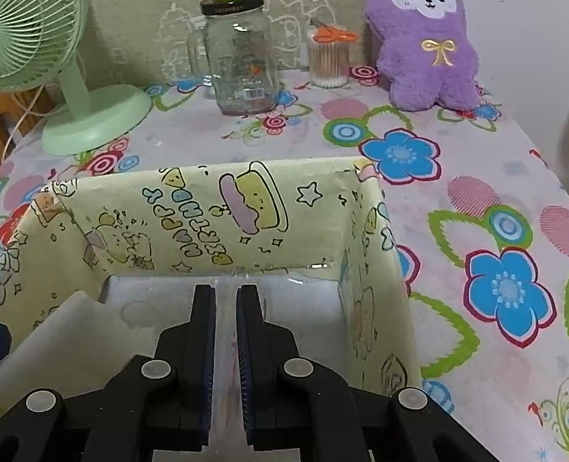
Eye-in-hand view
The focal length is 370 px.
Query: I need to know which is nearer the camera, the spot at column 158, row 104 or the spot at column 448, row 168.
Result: The spot at column 448, row 168
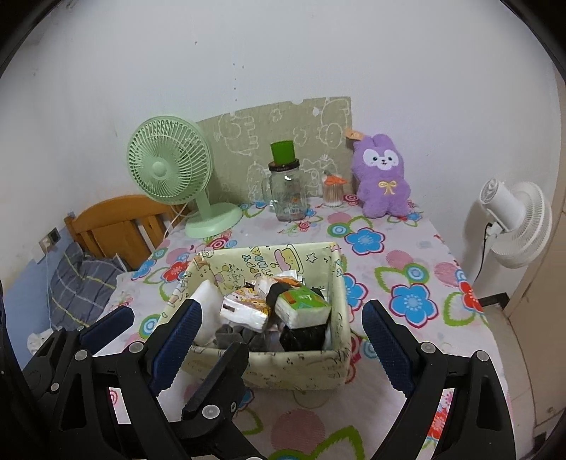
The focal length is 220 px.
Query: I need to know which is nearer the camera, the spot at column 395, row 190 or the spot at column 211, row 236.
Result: The spot at column 395, row 190
